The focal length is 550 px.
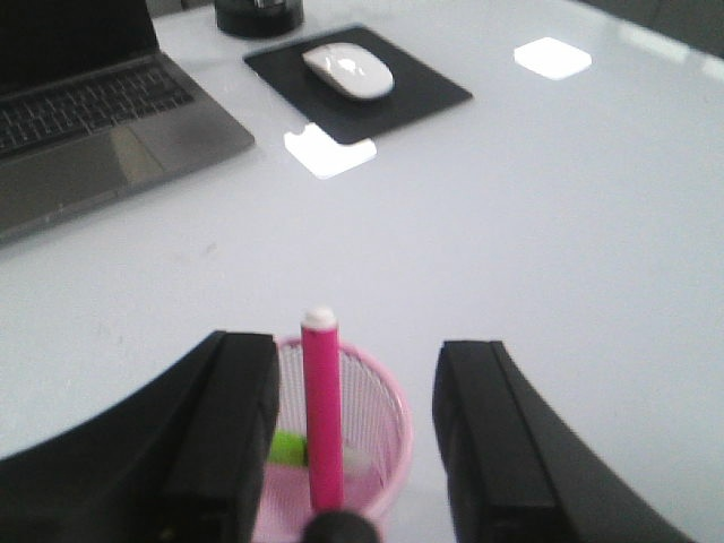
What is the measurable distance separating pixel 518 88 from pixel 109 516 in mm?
574

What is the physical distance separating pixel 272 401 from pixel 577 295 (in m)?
0.329

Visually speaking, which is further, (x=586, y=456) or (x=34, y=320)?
(x=34, y=320)

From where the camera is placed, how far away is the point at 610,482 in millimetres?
75

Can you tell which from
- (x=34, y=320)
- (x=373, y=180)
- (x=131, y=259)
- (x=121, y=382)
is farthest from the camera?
(x=373, y=180)

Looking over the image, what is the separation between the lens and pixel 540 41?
0.643m

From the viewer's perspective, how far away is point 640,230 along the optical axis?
43.4cm

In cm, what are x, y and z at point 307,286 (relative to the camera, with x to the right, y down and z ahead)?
(-3.9, 2.8, 38.8)

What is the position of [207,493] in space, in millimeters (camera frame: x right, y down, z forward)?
(-21, 34, 76)

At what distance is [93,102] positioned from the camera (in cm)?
51.8

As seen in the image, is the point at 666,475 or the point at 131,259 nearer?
the point at 666,475

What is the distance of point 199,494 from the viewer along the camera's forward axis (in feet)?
0.249

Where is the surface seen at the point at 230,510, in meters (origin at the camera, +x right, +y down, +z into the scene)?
(-0.018, 0.036, 0.076)

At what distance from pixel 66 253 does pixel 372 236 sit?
22.2 centimetres

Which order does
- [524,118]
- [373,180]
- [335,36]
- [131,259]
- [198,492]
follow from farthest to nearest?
[335,36] > [524,118] > [373,180] > [131,259] > [198,492]

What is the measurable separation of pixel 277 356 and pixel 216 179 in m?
0.374

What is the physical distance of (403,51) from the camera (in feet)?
2.030

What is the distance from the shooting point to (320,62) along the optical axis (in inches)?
21.91

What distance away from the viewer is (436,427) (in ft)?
0.366

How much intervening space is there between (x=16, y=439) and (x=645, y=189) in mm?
482

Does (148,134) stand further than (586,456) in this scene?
Yes

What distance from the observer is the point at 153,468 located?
75mm

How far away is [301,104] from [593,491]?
505 mm
